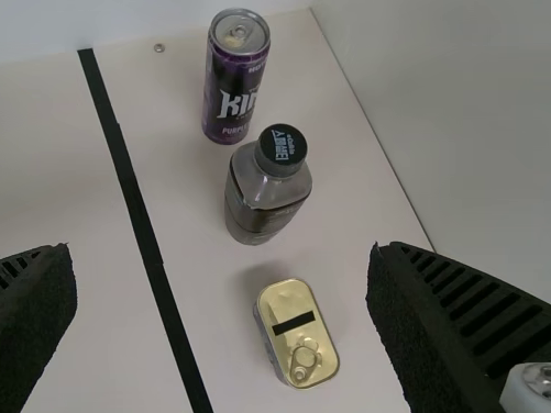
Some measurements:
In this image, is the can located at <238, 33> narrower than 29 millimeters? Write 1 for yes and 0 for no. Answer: 0
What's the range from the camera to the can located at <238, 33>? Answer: approximately 385 millimeters
